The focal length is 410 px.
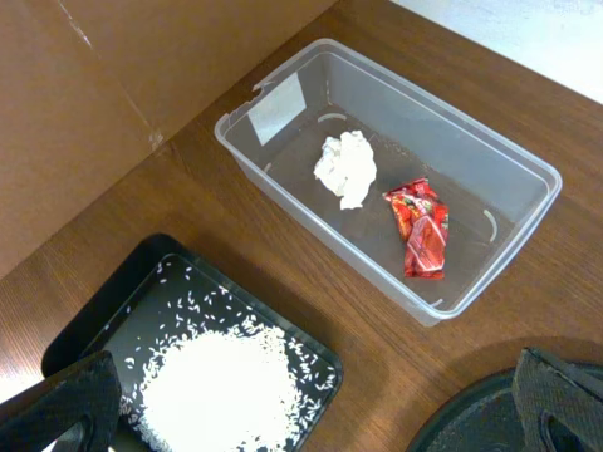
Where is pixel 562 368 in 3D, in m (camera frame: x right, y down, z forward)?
(0.051, 0.028, 0.077)

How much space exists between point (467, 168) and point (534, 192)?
3.18 inches

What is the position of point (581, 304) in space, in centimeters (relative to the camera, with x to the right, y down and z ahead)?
(28.6, 8.0, 40.0)

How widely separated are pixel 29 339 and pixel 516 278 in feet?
1.798

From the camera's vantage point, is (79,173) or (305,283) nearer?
(305,283)

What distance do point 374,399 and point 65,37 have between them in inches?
18.23

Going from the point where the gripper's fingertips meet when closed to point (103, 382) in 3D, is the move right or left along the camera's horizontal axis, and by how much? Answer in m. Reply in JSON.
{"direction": "left", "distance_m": 0.047}

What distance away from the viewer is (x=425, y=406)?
1.254ft

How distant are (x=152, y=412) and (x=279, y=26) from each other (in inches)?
20.82

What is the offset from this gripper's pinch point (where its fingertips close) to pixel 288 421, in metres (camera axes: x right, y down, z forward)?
(-0.016, 0.154, 0.296)

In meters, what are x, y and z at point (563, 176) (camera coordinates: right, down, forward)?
(0.310, -0.059, 0.465)

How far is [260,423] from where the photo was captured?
39.4 centimetres

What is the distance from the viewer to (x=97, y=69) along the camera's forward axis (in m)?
0.445

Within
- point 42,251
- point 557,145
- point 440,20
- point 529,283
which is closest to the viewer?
point 529,283

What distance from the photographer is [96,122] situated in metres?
0.483

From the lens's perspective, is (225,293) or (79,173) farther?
(79,173)

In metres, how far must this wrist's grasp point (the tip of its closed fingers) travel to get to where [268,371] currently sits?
0.341

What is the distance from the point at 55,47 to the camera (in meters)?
0.403

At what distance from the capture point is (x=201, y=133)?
1.892 ft

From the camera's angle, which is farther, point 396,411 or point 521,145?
point 521,145

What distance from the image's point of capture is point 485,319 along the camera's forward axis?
40.9 centimetres

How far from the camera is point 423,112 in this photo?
0.441 m

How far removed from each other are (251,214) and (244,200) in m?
0.023

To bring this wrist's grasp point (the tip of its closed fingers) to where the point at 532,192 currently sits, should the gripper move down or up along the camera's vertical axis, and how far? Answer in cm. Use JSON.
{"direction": "up", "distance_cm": 6.7}

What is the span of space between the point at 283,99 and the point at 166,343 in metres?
0.313

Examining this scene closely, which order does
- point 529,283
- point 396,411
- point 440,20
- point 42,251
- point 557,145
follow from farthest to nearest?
point 440,20 → point 42,251 → point 557,145 → point 529,283 → point 396,411

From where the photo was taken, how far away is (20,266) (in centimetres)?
52.3
